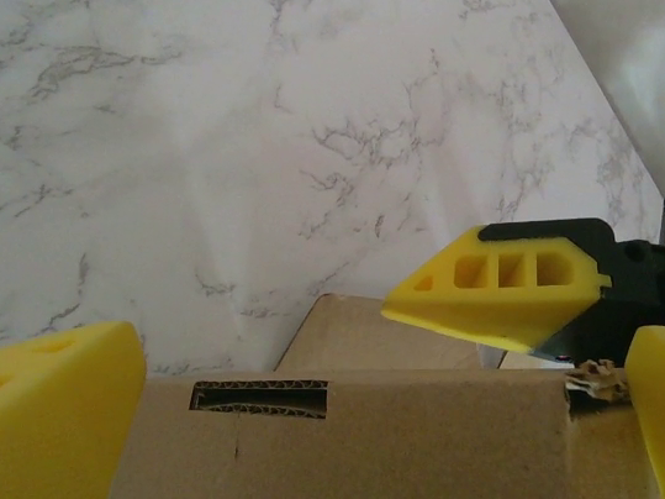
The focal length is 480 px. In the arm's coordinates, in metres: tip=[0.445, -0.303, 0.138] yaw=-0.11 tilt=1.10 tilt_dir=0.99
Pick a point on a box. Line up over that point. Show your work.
Box: pixel (476, 440)
Spot straight below the gripper: (167, 373)
Offset right in the picture ≈ 0.021 m
Offset up in the picture ≈ -0.017 m
Picture right, in the arm's axes = (cos(yaw), sin(yaw)) = (cos(-0.11), sin(-0.11)) = (0.994, -0.110)
Picture up, in the arm's axes = (-sin(yaw), cos(yaw)) = (0.110, 0.994)
Move = offset right * picture right + offset up * picture up = 0.021 * (0.994, -0.110) + (-0.017) * (0.110, 0.994) = (0.019, -0.019) m
Target = tip + move = (0.445, -0.303) + (0.019, -0.019) = (0.464, -0.322) m
Length of the move = sqrt(0.019^2 + (-0.019)^2) = 0.027 m
Lined up before the move (within 0.02 m)? 0.027 >= 0.02, so no
